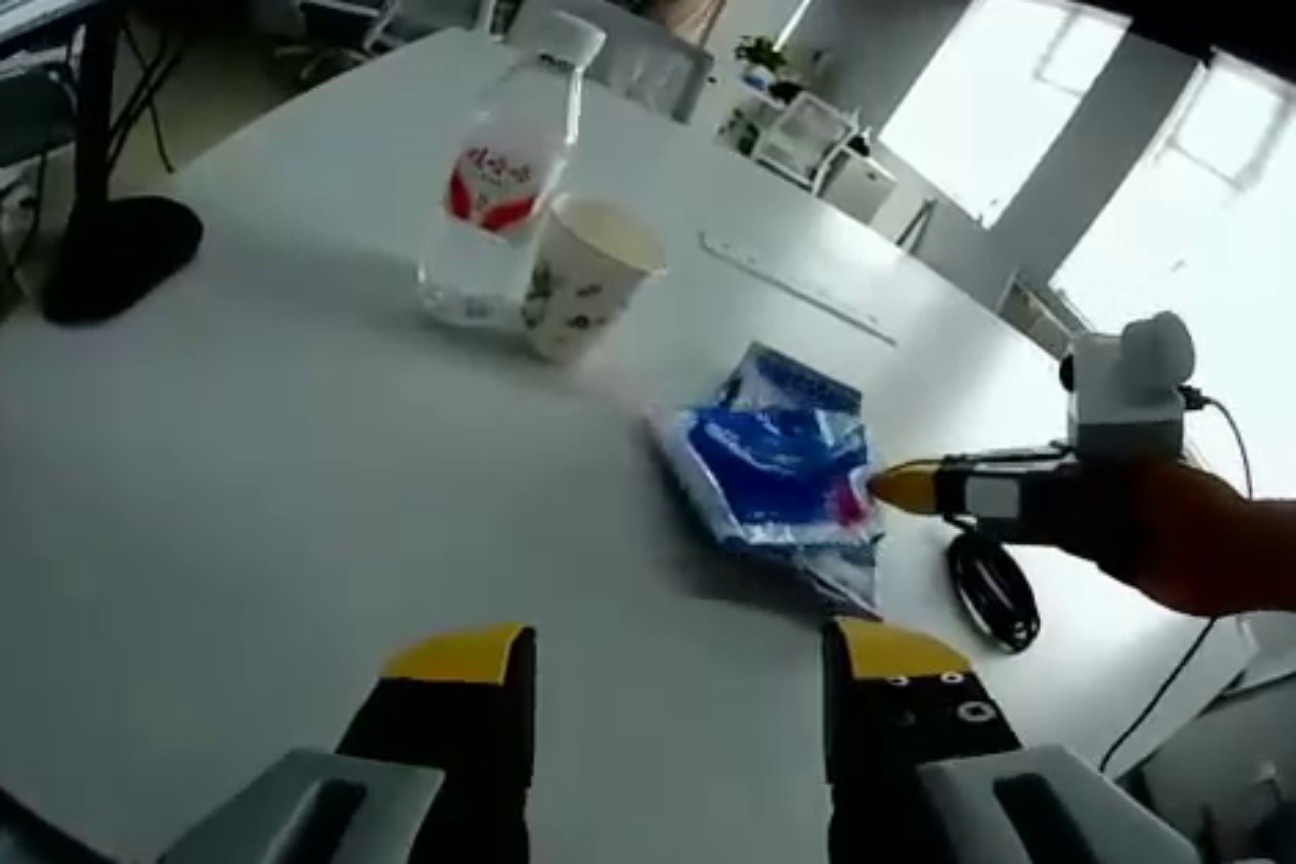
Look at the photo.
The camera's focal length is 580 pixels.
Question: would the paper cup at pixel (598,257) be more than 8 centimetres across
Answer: no

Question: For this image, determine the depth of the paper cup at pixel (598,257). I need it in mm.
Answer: About 282 millimetres from the camera.

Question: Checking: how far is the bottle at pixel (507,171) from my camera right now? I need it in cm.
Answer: It's about 25.6 centimetres away.

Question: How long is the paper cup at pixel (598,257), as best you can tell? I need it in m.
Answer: I make the paper cup at pixel (598,257) about 0.085 metres.

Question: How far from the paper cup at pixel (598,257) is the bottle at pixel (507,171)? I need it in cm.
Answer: Approximately 6.2 centimetres.

